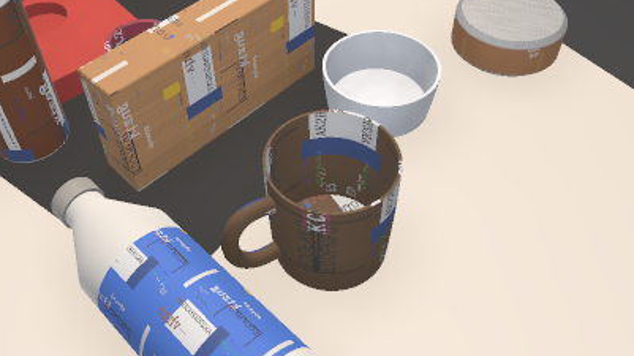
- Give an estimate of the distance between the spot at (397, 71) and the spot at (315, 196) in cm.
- 14.1 cm.
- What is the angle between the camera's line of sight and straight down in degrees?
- 40 deg.
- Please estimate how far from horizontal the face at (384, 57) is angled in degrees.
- 82 deg.
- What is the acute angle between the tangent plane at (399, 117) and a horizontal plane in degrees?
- 83 deg.
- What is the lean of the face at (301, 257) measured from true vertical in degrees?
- 2 deg.
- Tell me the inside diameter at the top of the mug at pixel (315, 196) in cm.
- 7.3 cm.
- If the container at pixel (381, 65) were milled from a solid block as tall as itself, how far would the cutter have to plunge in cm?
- 3.4 cm.
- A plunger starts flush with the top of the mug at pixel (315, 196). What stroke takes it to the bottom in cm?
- 7.5 cm.
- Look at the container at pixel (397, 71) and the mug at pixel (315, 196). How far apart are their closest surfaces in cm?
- 5.2 cm.
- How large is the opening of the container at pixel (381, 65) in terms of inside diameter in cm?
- 8.1 cm.
